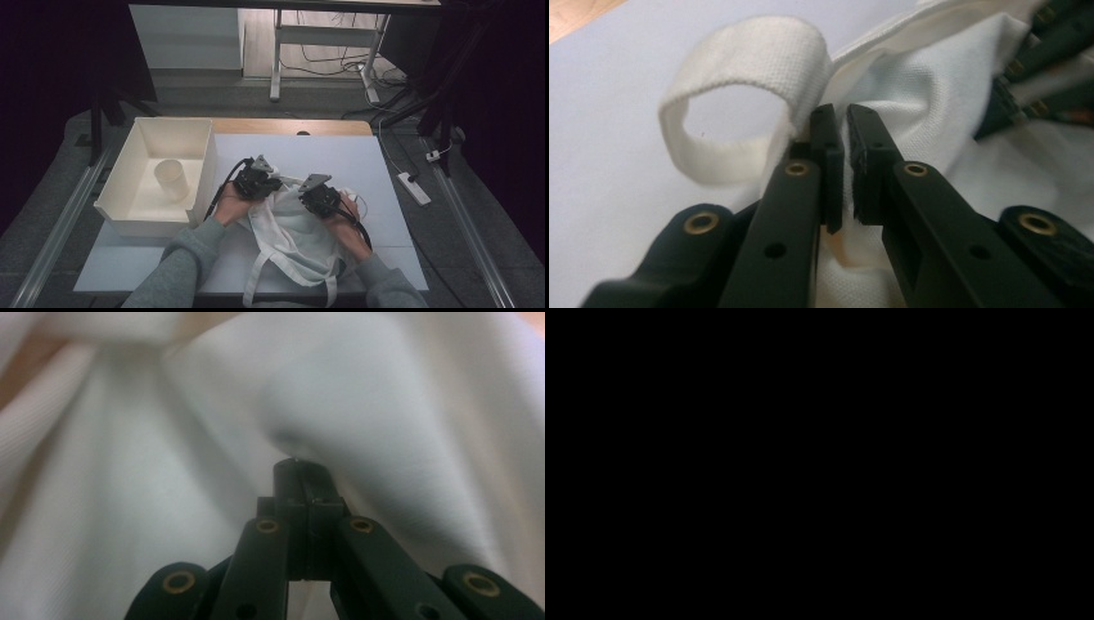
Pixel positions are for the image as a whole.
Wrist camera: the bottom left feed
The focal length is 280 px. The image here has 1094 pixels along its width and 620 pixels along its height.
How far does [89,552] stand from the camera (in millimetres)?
103

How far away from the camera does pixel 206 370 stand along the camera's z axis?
0.428 ft

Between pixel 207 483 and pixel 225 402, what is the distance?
3.9cm

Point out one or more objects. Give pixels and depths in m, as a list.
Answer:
- bag cloth [160, 471]: 0.128 m

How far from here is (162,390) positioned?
13.8 centimetres

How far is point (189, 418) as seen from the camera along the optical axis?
0.138m

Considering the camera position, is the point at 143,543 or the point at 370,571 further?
the point at 143,543

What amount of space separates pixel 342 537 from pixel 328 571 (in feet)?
0.058

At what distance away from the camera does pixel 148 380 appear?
137mm

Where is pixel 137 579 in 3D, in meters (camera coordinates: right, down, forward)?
(-0.051, 0.044, 0.107)

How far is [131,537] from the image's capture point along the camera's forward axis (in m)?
0.114

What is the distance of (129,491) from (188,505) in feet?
0.084

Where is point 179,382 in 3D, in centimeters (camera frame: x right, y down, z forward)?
(-4.6, -4.2, 13.9)

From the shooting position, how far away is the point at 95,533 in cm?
10.7

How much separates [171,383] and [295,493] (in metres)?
0.092

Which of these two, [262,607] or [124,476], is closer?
[262,607]

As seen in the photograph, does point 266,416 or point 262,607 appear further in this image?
point 266,416

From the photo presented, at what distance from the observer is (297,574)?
81 mm
